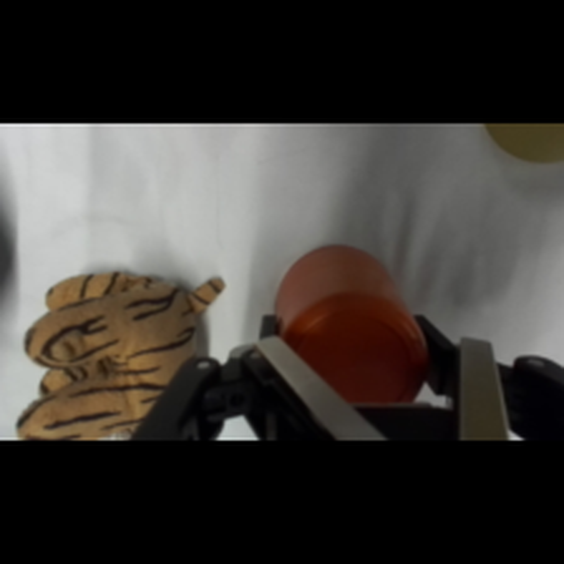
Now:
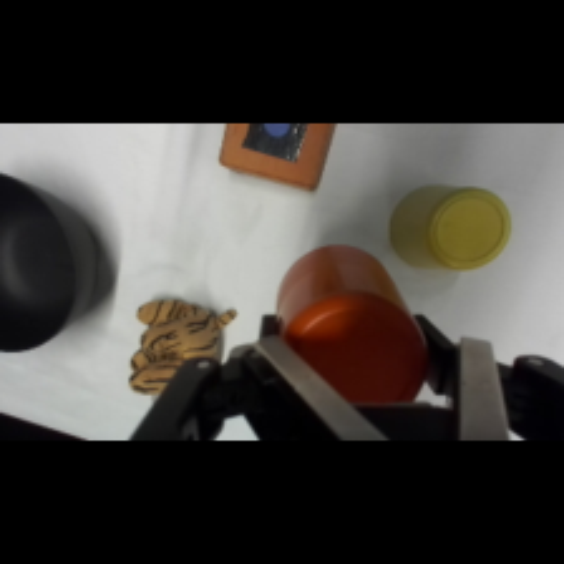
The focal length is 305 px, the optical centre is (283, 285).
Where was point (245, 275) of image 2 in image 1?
[231, 215]
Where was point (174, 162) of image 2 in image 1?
out of view
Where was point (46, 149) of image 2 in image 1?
out of view
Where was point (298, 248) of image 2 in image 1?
[318, 153]
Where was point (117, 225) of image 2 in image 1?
[0, 154]
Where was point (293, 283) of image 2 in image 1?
moved
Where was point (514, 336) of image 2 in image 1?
out of view
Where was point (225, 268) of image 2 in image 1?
[195, 206]
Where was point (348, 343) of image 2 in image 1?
moved
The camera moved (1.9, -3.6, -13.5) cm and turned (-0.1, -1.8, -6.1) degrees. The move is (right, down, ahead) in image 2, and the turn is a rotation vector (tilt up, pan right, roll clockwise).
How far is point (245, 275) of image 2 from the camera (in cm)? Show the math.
In image 1: (231, 215)
Lens distortion: small
With the camera's turn undone = (231, 215) rotated by (0.1, 1.8, 6.1) degrees = (248, 210)
Shift in y = 210 - 275 = -65 px
Pixels from centre = 210 - 285 = -75 px
Depth = (focal length * move down - pixels from centre * move ahead) / shift = (305 * (-3.6) - (-75) * (-13.5)) / (-65) = (-1098 - 1012.5) / (-65) = -2110.5 / (-65) = 32.5 cm
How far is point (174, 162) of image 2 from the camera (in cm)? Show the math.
In image 1: out of view, so can't triangulate
Depth by eye ~ 31.1 cm
